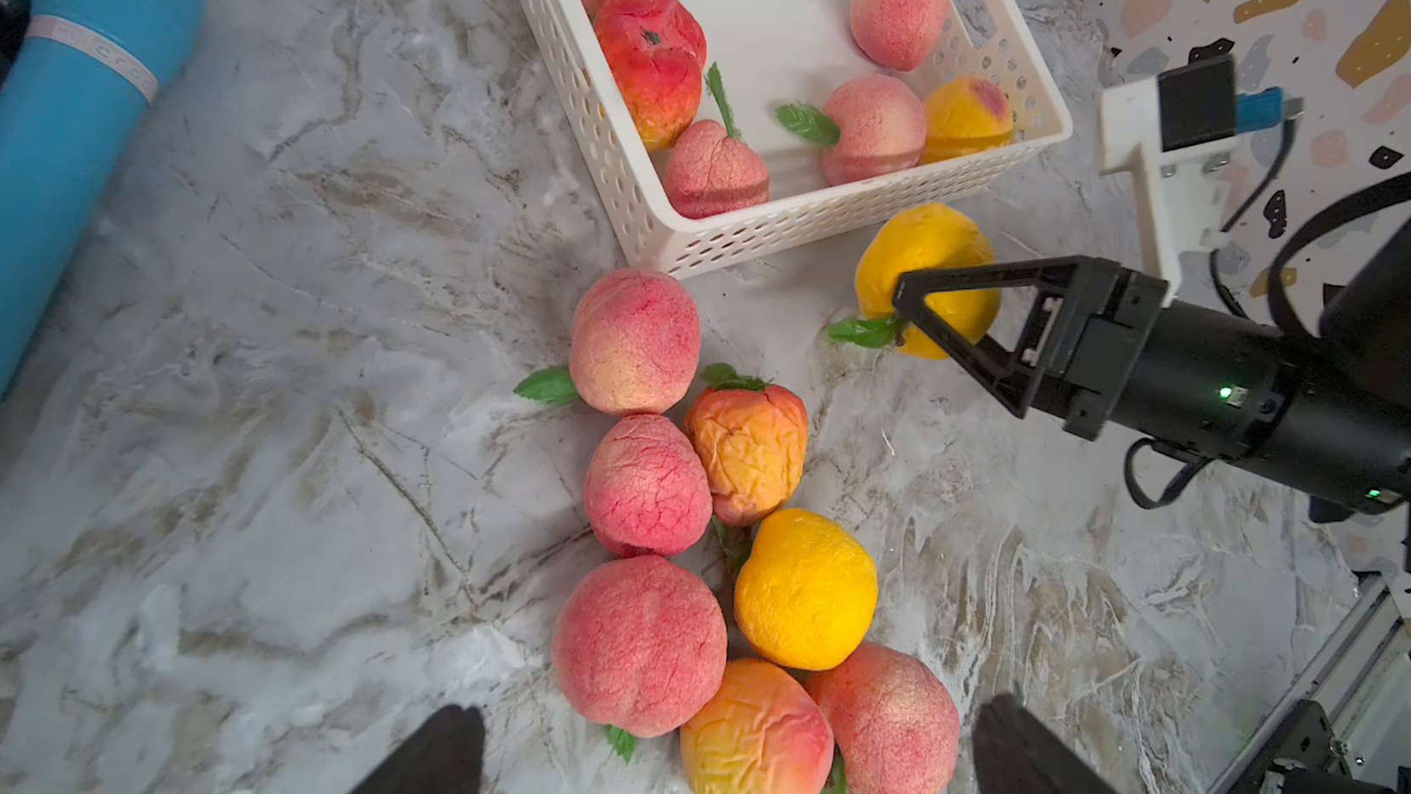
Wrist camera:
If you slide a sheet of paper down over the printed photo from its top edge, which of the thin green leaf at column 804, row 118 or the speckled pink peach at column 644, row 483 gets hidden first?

The thin green leaf.

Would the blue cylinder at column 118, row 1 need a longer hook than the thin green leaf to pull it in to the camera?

No.

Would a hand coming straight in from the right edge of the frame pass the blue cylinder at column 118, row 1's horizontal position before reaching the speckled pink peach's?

No.

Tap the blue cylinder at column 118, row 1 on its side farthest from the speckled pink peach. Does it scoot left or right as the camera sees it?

Right.

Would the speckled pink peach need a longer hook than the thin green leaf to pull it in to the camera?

No.

